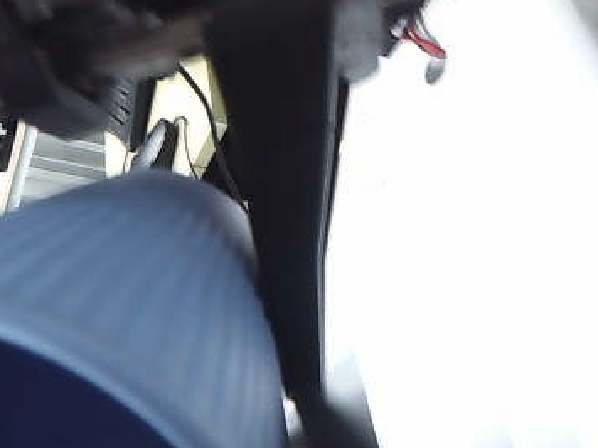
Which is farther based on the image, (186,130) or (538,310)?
(186,130)

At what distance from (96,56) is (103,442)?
0.232 feet

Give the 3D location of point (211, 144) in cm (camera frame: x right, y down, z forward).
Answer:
(-7.9, -7.2, 68.1)

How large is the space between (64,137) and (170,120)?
2.307 feet

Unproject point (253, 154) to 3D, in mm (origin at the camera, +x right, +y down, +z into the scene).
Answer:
(-7, -11, 117)

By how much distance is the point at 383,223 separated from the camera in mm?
412

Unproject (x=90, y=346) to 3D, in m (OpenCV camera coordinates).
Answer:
(-0.020, 0.012, 0.073)

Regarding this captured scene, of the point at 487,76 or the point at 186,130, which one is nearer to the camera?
the point at 487,76

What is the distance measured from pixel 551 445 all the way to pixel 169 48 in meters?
0.228

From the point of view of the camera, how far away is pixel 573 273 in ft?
0.943

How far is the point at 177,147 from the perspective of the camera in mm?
767

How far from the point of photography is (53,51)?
12.0cm

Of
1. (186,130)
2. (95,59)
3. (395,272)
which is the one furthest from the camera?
(186,130)

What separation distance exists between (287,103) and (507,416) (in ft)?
0.755

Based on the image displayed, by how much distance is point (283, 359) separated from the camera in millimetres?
138

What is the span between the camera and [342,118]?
14.3 centimetres

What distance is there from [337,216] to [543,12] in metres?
0.176

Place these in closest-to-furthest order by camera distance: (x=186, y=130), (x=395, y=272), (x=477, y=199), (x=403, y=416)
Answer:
(x=477, y=199) → (x=403, y=416) → (x=395, y=272) → (x=186, y=130)

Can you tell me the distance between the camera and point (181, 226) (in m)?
0.117

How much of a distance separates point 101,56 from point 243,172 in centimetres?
3.0

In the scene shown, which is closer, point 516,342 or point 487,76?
point 516,342

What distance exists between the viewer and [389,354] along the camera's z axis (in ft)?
1.269

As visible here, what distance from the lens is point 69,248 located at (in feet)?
0.302
